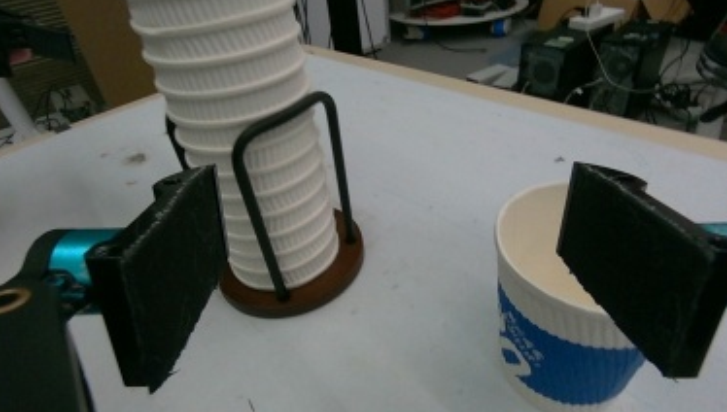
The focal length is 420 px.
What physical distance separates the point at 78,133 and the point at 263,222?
474 millimetres

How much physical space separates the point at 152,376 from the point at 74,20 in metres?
2.060

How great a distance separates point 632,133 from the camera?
0.398m

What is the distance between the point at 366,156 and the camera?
0.418 meters

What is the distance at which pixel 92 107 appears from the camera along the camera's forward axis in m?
2.081

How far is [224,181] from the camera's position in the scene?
221mm

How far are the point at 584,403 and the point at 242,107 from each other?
20.7cm

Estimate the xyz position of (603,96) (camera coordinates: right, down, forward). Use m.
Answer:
(0.890, -0.407, 1.570)

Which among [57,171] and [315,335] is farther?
[57,171]

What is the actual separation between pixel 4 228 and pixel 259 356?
12.59 inches

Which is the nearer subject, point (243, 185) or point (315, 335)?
point (243, 185)

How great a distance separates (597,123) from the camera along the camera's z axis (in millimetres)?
421

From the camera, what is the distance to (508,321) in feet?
0.608

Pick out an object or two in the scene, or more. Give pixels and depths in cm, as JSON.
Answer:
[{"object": "cup", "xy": [549, 346], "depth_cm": 16.8}]

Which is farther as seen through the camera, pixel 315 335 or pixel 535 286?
pixel 315 335

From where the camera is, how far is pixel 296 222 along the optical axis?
9.67 inches

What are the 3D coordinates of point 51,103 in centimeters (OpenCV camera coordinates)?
(-158.0, -51.7, 211.0)

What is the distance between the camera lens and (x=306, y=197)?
243mm
